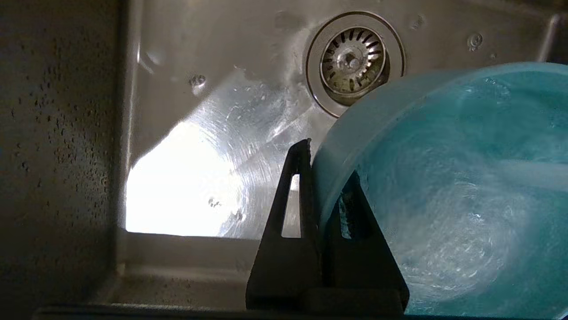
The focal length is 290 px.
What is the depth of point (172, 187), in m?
0.324
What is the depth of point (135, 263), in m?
0.334
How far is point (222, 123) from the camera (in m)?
0.319
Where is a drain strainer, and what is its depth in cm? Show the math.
Location: (356, 54)
Edges: (308, 85), (393, 30)
Size in pixels = sqrt((393 - 308)^2 + (85 - 30)^2) = 101 px
Actual size ≈ 11.8 cm
Distance from the camera = focal length * actual size / size in pixels = 290 * 11.8 / 101 = 33.9 cm
